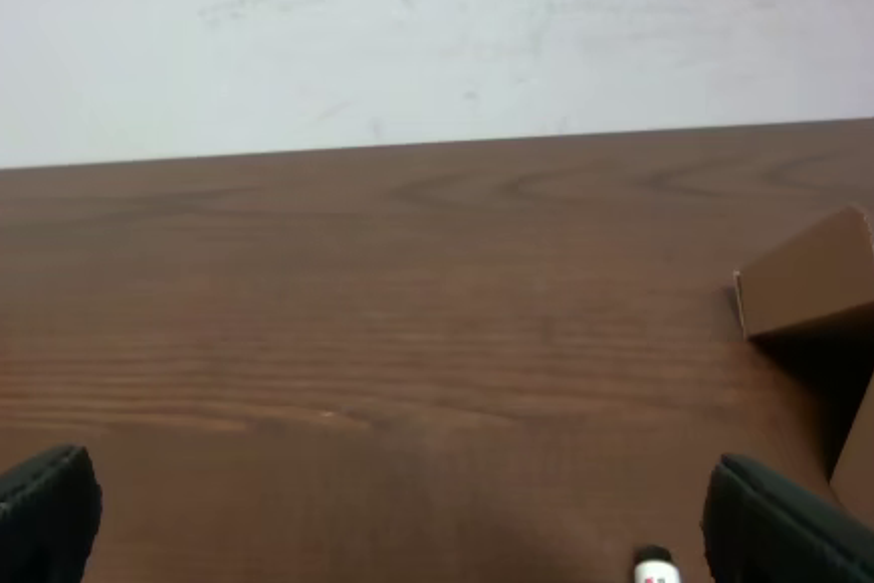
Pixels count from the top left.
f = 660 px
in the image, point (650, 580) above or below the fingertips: below
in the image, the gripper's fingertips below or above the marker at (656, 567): above
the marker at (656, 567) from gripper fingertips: 19.2 cm
